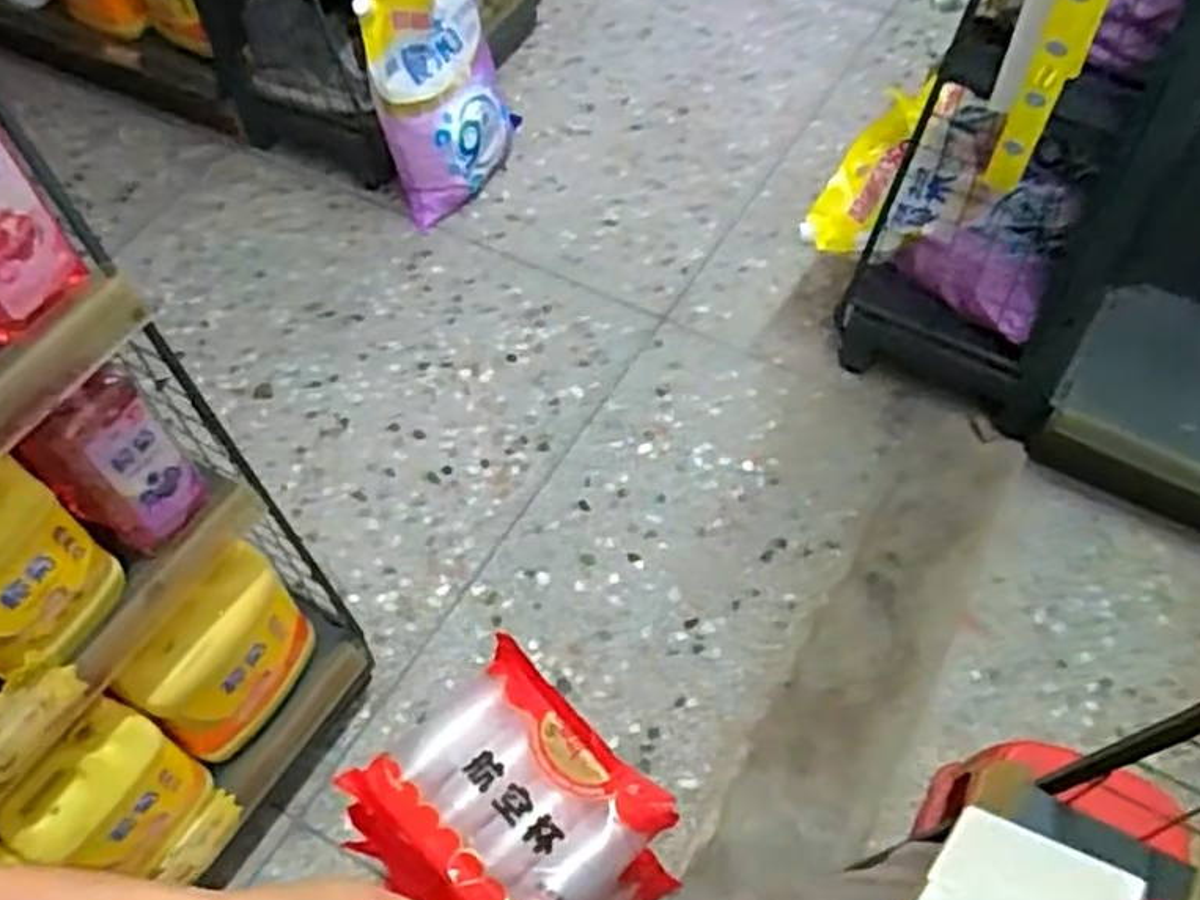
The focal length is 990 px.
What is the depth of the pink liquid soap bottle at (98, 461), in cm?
94.4
